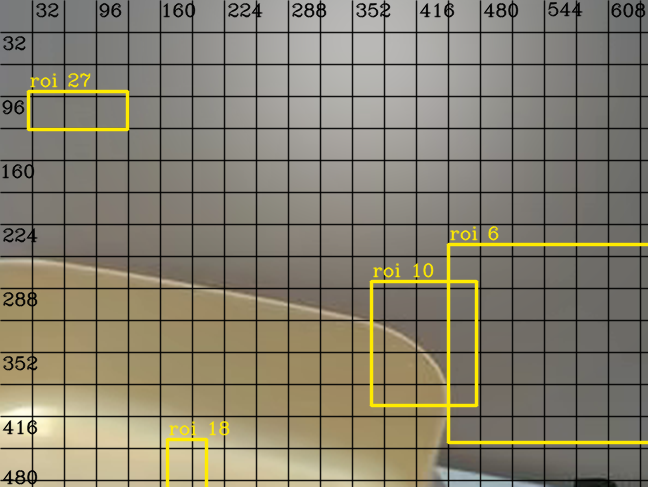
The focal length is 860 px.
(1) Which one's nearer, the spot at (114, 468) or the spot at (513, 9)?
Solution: The spot at (513, 9)
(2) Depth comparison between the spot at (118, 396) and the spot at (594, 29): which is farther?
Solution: The spot at (118, 396)
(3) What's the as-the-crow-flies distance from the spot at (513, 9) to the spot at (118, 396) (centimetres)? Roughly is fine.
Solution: Roughly 25 cm
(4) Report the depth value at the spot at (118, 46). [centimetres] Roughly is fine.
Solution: Roughly 34 cm
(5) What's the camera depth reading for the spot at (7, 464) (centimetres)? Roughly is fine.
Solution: Roughly 39 cm
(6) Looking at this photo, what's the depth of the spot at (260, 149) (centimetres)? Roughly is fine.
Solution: Roughly 34 cm
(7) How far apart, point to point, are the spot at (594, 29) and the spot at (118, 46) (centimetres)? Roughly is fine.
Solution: Roughly 17 cm
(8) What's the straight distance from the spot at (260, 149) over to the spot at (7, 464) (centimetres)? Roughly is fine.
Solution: Roughly 19 cm
